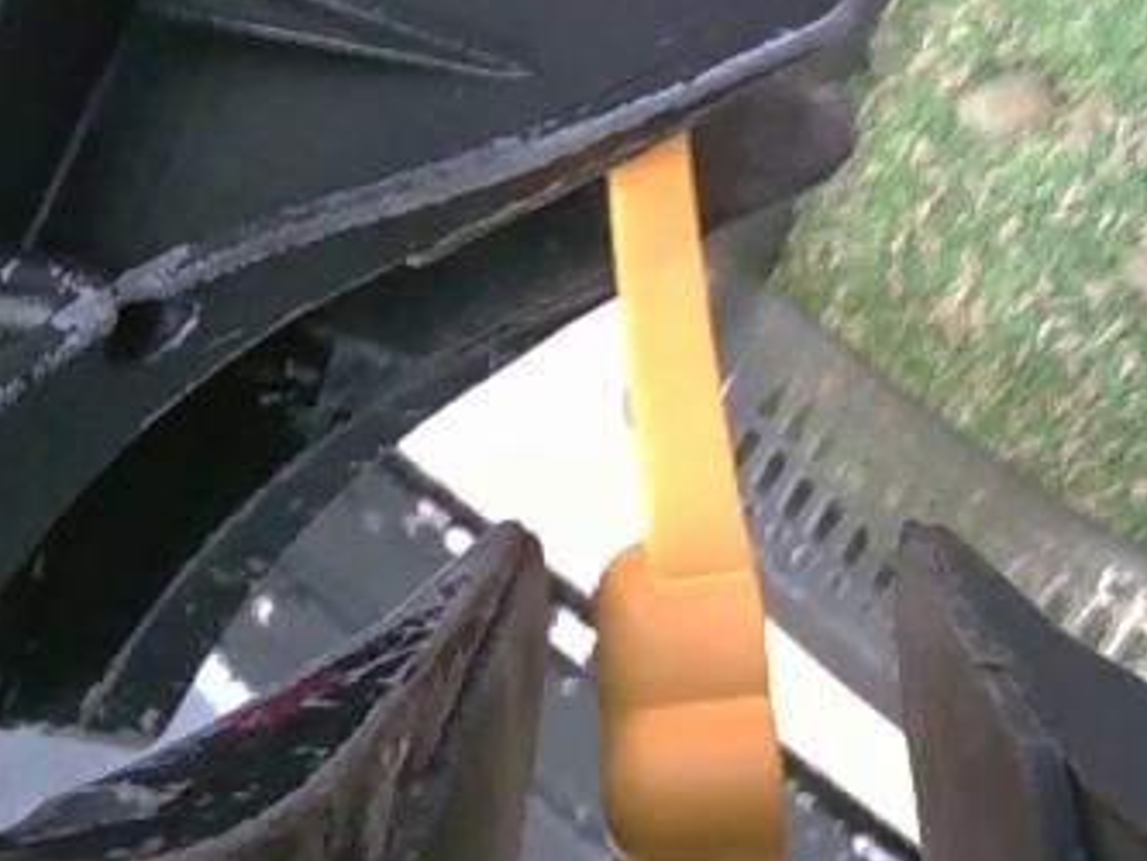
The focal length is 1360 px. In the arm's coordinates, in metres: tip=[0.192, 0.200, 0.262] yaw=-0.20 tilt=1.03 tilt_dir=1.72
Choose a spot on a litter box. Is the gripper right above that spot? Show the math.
Litter box: at (845, 456)
Going straight down, the gripper lands at: (730, 545)
Offset right in the image ≈ -0.072 m (measured in the arm's xy plane; from this camera angle, the point appears right of the landing spot)
Offset up in the image ≈ 0.008 m
Image right, in the arm's axes = (cos(yaw), sin(yaw)) = (cos(-0.20), sin(-0.20)) = (0.980, -0.199)
Image up, in the arm's axes = (-sin(yaw), cos(yaw)) = (0.199, 0.980)
Move = offset right × image right + offset up × image up = -0.072 × (0.980, -0.199) + 0.008 × (0.199, 0.980) = (-0.069, 0.022) m
Target = tip + move = (0.192, 0.200) + (-0.069, 0.022) = (0.123, 0.222) m
Length of the move = √((-0.069)² + 0.022²) = 0.072 m
Lined up (within 0.02 m)? 0.072 ≥ 0.02, so no
